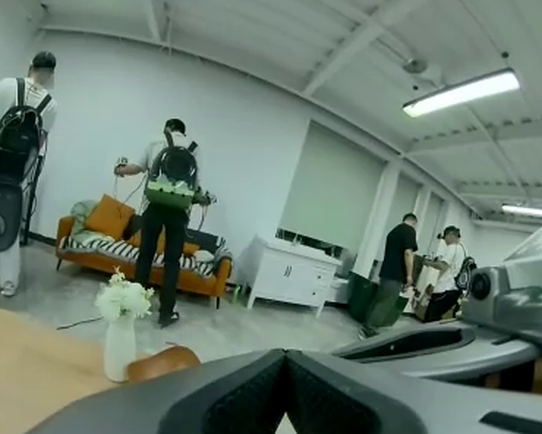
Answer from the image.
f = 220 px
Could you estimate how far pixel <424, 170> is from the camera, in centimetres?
Around 345.0 cm.
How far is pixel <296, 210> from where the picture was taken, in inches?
Around 118.8 in.
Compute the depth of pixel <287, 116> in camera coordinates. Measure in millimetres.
Roughly 2778 mm from the viewpoint.
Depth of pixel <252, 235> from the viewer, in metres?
It's 2.770 m away.
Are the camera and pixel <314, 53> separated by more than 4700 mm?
no
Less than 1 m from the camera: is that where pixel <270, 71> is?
no
